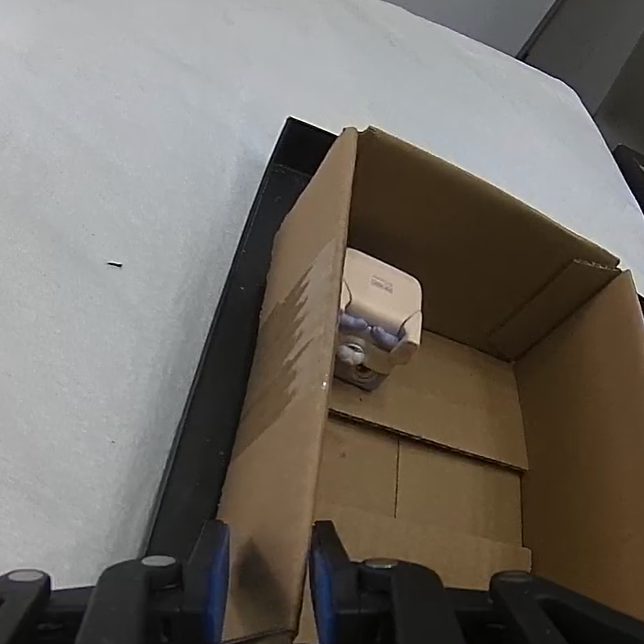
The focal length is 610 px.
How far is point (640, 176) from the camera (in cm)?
58.8
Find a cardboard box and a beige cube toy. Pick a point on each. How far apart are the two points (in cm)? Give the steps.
Cardboard box: pixel (521, 439), depth ≈ 28.7 cm
Beige cube toy: pixel (380, 317), depth ≈ 23.6 cm
Offset across the image ≈ 9.8 cm
Depth offset = 28.7 - 23.6 = 5.1 cm
Straight-line distance = √(offset across the image² + depth offset²) = √(9.8² + 5.1²) = 11.0 cm
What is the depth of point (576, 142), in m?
0.56
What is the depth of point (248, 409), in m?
0.22
